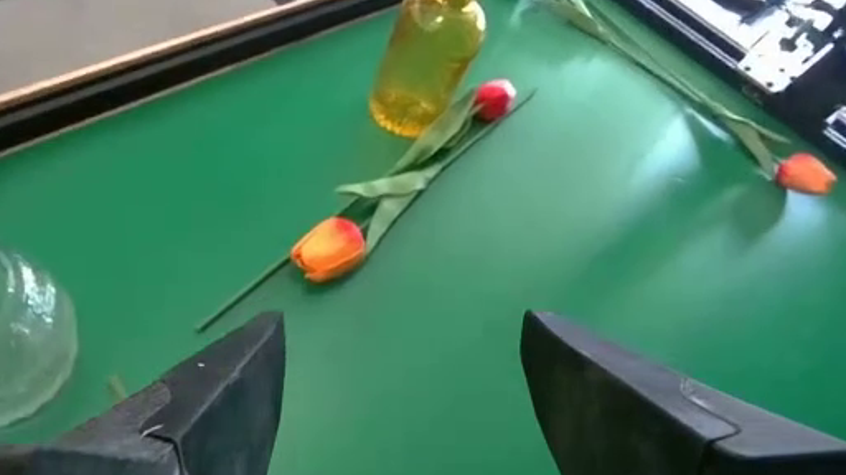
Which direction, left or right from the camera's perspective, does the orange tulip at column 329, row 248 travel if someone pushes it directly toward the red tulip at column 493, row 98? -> right
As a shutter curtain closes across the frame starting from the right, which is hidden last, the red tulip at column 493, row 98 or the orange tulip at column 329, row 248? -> the orange tulip
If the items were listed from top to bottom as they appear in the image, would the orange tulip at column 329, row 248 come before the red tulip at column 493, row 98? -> no
